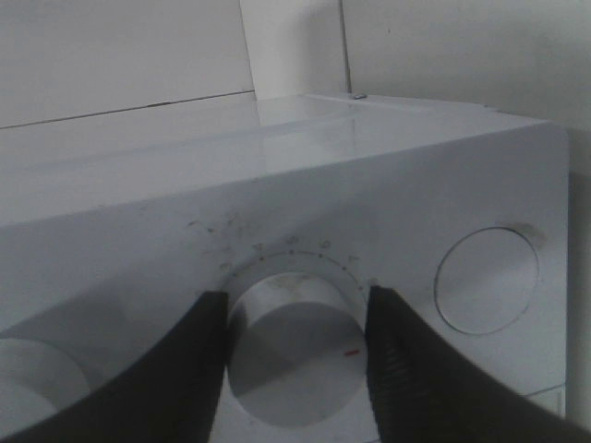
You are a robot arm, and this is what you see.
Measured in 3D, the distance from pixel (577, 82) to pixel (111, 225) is 6.0 inches.
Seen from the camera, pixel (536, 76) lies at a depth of 6.7 inches.
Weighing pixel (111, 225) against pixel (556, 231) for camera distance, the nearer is pixel (111, 225).
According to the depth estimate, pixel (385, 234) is 5.4 inches from the camera.
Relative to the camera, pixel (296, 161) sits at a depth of 5.4 inches.
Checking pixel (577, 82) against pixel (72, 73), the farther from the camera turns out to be pixel (72, 73).
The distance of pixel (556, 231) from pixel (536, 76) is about 2.4 inches.
